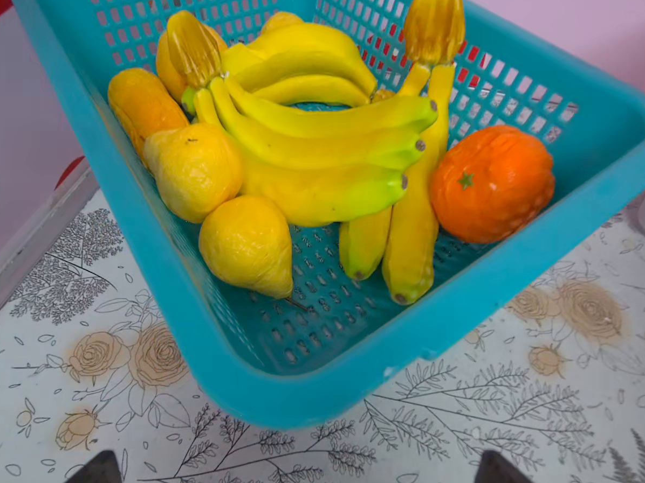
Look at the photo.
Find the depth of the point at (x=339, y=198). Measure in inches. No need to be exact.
9 in or so.
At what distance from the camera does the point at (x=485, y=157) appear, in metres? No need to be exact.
It's roughly 0.22 m from the lens.
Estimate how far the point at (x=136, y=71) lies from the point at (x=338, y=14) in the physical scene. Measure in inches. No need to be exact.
Roughly 7 in in a straight line.
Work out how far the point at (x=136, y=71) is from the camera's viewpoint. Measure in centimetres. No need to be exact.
Maybe 29 cm.
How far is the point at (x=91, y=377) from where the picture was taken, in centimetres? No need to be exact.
Estimated at 20 cm.
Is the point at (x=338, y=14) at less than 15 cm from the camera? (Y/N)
N
